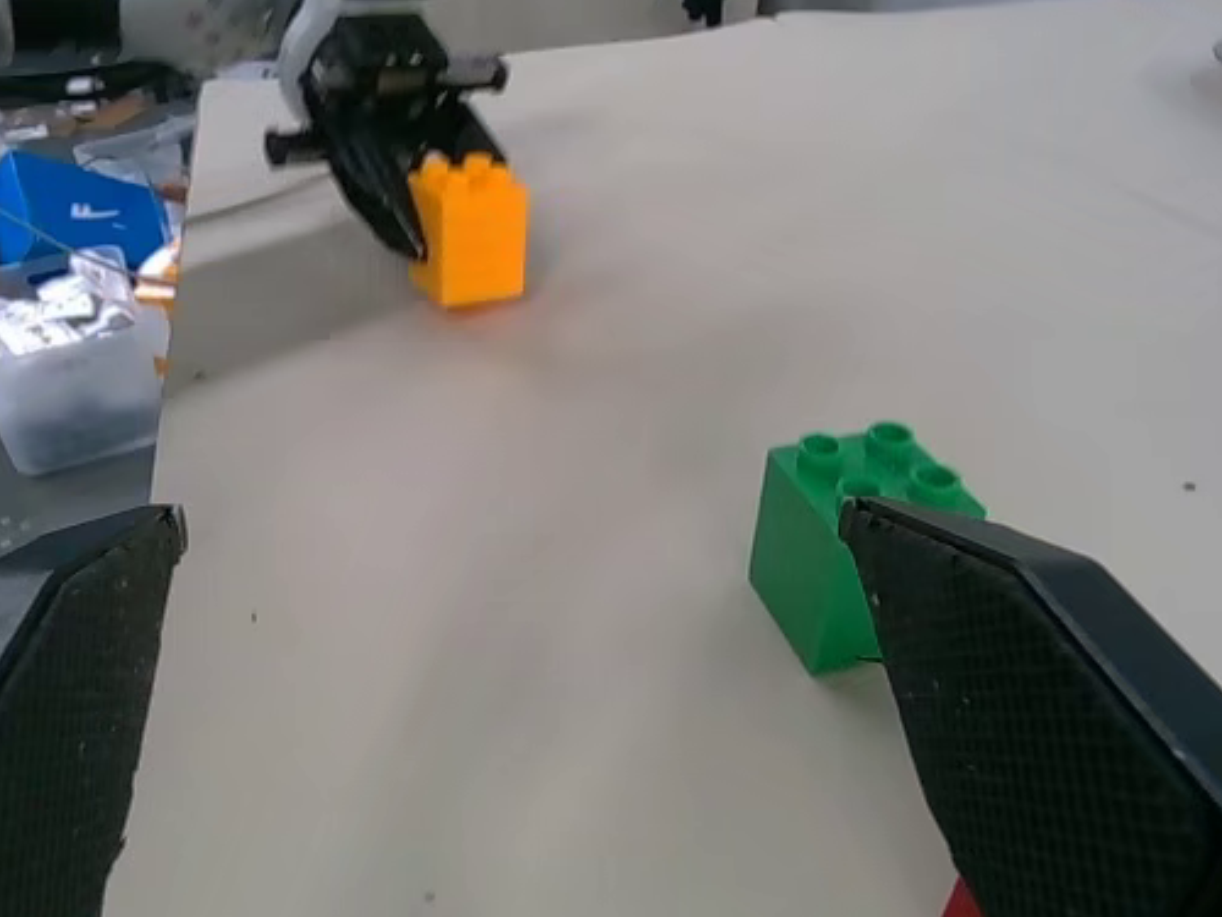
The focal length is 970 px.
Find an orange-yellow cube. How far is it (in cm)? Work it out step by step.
Pixel: (472, 206)
Edges: (469, 157), (469, 304)
Size in the image = 304 - 157 = 147 px
Real size ≈ 4.9 cm
Distance from the camera = focal length × real size / size in the image = 970 × 4.9 / 147 = 32.3 cm
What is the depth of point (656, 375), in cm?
30.4
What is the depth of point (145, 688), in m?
0.090
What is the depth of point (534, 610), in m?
0.223
